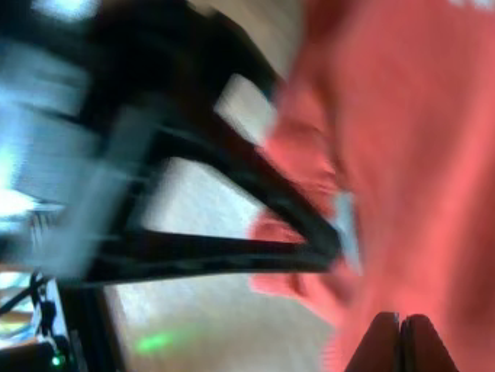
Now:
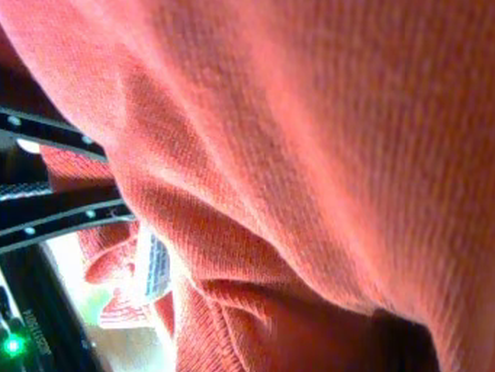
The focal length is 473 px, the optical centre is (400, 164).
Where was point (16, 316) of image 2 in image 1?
[61, 332]
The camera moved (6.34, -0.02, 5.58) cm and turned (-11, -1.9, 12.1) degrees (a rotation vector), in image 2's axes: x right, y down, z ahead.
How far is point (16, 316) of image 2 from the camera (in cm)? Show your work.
Same point in image 1: (61, 332)
Lens distortion: too large to triangulate
Depth ~ 36.5 cm
